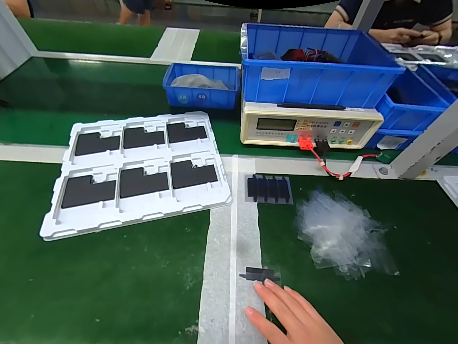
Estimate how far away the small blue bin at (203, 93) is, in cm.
57.9
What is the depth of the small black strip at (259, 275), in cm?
31.6
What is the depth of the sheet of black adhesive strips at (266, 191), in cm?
41.7
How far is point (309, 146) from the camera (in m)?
0.45
